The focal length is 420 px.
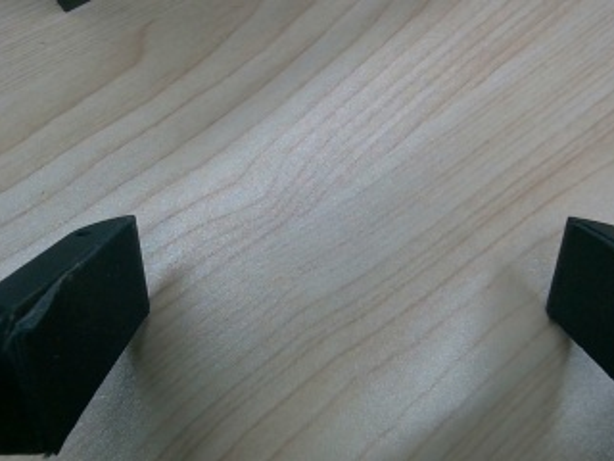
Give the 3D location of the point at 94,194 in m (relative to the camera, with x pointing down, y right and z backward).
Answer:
(-0.013, -0.076, -0.150)

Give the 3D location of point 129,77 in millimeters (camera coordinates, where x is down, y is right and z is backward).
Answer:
(-63, -73, -172)

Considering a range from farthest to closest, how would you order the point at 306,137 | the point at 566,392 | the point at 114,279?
the point at 306,137, the point at 566,392, the point at 114,279

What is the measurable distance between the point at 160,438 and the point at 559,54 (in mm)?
210

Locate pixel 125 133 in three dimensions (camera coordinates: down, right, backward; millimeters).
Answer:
(-37, -70, -160)

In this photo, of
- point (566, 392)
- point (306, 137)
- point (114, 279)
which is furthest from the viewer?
point (306, 137)

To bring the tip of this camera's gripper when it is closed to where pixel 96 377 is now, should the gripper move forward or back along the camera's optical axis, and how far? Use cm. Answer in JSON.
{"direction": "back", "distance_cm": 3.6}

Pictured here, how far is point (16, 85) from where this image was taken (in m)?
0.17

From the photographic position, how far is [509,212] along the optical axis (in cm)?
14.5

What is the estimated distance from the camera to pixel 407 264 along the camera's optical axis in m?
0.14

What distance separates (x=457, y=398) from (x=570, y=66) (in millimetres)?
146

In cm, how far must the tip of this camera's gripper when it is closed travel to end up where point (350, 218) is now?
3.4

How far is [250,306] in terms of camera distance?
133 millimetres

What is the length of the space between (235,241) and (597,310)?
103mm

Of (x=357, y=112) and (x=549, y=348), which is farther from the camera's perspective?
(x=357, y=112)

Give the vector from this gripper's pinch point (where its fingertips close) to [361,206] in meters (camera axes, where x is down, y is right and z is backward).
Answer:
(-0.016, 0.008, -0.033)

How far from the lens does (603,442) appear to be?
116 millimetres

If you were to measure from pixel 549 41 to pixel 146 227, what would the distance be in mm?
185

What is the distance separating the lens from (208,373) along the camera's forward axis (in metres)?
0.12

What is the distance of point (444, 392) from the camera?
0.400 ft

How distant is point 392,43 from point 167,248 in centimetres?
12.7

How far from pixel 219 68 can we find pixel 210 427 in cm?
13.6

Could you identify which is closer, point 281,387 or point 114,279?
point 114,279

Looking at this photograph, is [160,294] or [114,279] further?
[160,294]

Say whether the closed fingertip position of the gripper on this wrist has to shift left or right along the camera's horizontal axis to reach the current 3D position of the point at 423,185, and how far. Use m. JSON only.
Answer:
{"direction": "right", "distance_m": 0.031}

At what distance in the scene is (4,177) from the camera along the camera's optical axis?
0.501 ft

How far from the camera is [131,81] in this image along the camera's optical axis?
17.1 centimetres
